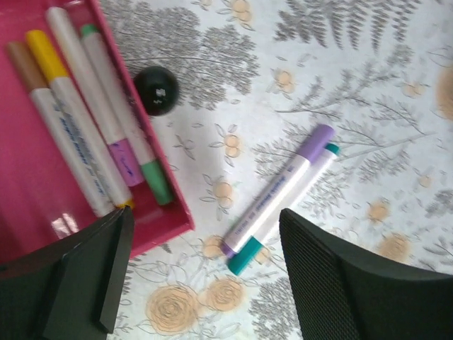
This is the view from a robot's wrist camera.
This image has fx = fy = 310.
The sideways correction needed to align the end effector with the pink tray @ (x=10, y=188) is 0.126 m left.
The separation between the fingertips and the teal-capped marker @ (x=241, y=258) measures 0.093 m.
From the fingertips, the distance to the black ball @ (x=156, y=83) comes to 0.084 m.
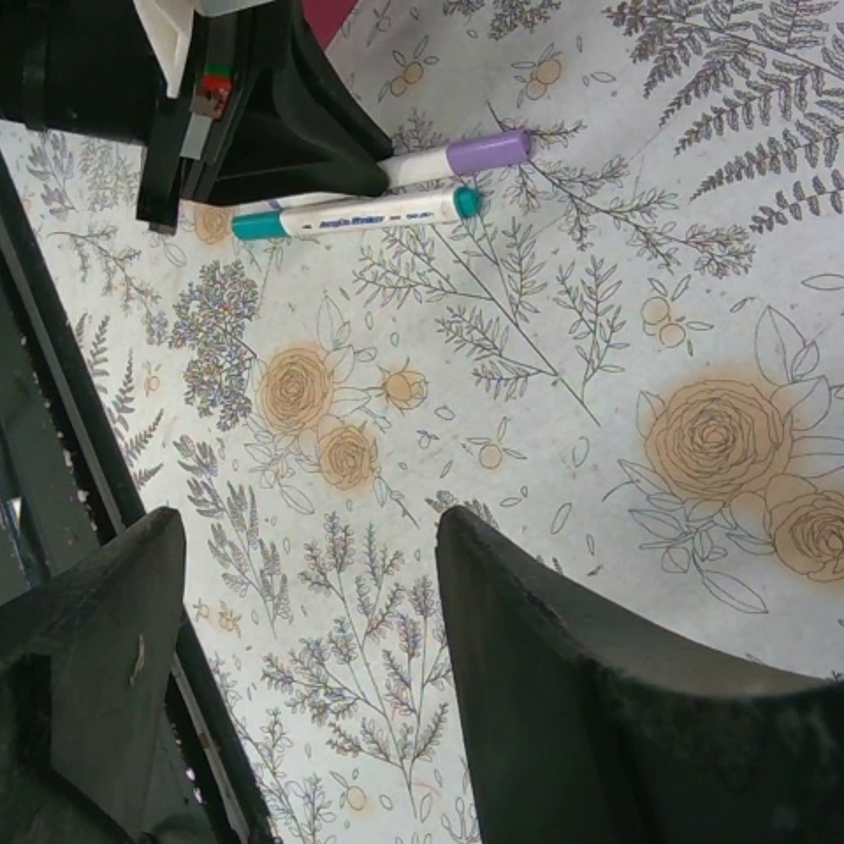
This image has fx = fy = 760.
The sideways correction needed to align the end effector with the teal-capped marker @ (x=438, y=206) is 0.050 m right.
